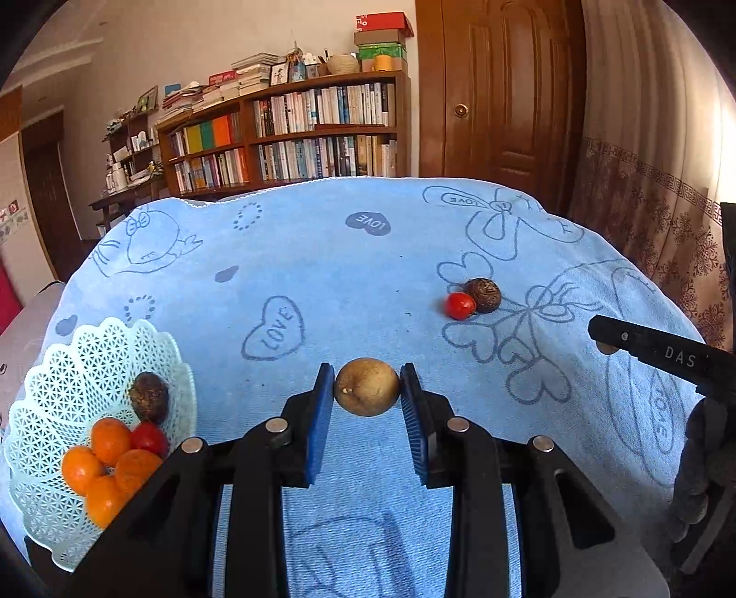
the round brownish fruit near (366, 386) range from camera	4.4 in
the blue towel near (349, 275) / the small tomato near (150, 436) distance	9.8 in
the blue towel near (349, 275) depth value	12.2 in
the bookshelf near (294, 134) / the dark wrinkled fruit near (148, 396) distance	55.2 in
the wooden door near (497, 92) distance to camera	38.3 in
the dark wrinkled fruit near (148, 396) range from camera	6.0 in
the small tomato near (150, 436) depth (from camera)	5.4 in
